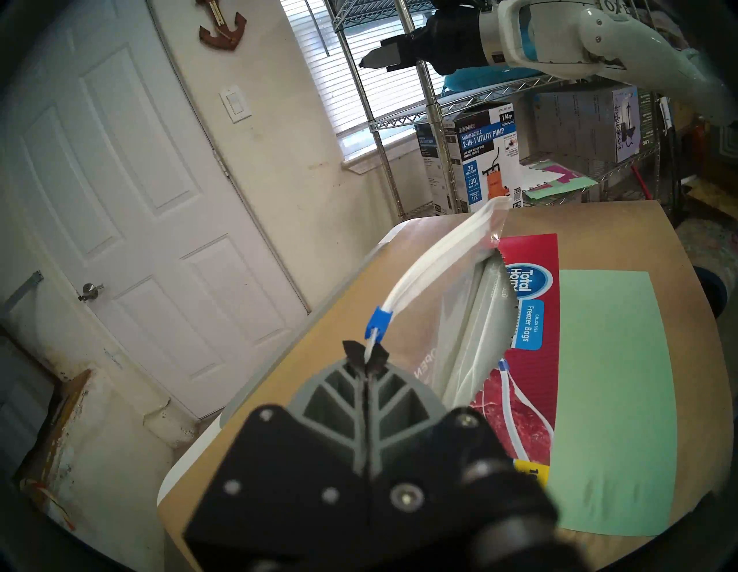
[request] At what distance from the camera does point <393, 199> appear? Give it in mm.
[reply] 1196 millimeters
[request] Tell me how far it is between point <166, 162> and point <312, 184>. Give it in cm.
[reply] 53.6 centimeters
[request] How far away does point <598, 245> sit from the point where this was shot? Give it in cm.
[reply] 33.3 centimeters
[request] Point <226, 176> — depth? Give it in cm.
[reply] 97.9 centimeters
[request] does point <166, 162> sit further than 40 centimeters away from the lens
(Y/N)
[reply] Y
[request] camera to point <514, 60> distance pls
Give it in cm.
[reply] 26.7 centimeters
